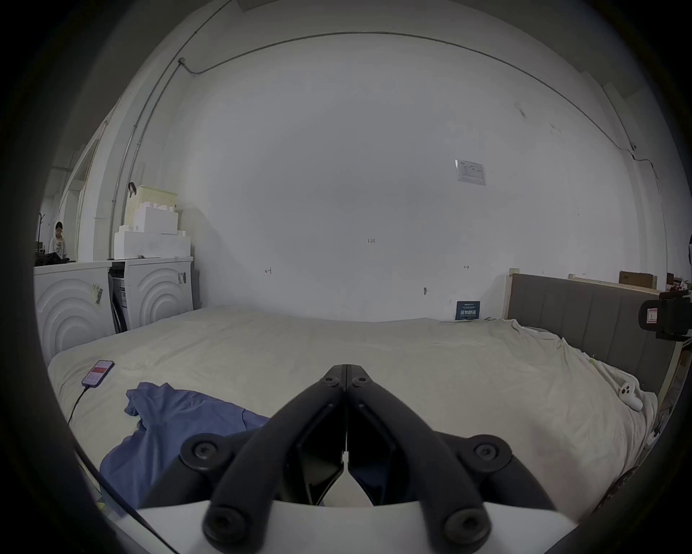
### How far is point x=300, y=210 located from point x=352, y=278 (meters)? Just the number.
0.526

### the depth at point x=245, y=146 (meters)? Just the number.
1.176

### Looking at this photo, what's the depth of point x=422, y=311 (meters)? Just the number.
1.177

